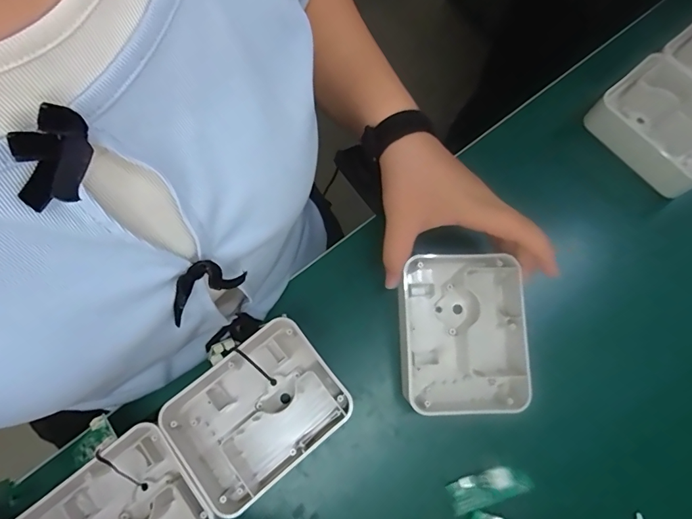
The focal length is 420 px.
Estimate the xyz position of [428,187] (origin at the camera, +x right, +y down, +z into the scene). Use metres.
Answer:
(0.064, -0.056, 0.331)

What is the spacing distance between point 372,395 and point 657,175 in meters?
0.35

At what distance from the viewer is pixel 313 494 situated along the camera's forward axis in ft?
1.14

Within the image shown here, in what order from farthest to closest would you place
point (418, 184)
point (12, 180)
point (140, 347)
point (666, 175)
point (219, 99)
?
point (666, 175) > point (418, 184) > point (140, 347) > point (219, 99) > point (12, 180)

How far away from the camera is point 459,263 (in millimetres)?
380

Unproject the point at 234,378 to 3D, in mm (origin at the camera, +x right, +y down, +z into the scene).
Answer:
(-95, 103, 364)

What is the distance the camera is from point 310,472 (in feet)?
1.16

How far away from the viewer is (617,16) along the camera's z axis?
56.9 cm

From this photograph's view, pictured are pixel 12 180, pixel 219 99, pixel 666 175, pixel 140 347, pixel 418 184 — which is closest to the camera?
pixel 12 180

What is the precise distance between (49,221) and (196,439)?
23.4 centimetres

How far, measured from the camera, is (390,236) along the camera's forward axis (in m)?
0.35

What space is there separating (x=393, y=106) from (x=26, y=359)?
0.31m

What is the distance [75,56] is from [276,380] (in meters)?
0.28

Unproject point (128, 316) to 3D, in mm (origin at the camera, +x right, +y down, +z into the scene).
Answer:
(-124, 32, 241)

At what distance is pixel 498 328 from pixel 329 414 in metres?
0.17

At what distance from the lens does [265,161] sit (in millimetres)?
253

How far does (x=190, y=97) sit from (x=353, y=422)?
0.931 feet

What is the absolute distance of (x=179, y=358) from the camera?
330 millimetres

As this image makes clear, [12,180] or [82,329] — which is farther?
[82,329]

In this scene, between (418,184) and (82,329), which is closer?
(82,329)

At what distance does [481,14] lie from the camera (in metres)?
1.29

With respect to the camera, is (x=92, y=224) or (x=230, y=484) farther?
(x=230, y=484)

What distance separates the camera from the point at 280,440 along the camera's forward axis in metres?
0.35
